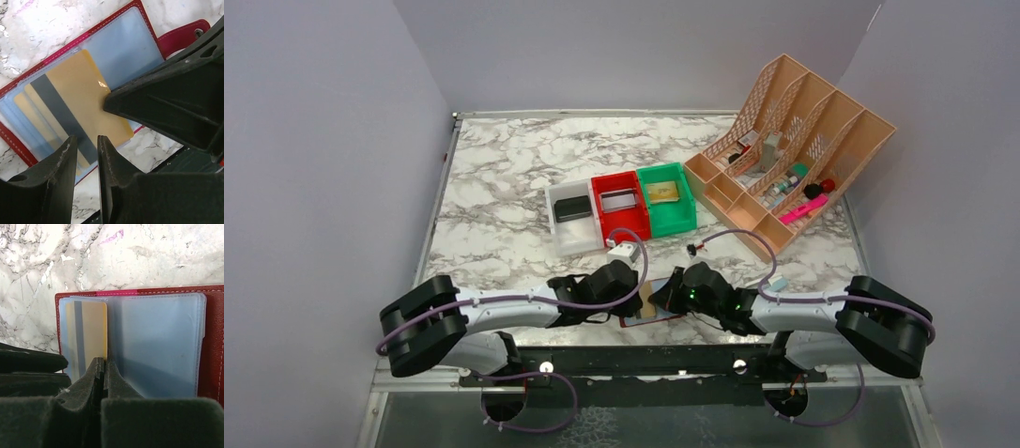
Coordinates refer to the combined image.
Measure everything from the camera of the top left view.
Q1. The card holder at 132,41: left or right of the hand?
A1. Right, no doubt.

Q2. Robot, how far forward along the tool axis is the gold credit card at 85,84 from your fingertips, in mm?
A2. I'd say 41 mm.

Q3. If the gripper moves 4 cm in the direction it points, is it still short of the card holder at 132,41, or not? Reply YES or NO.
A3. YES

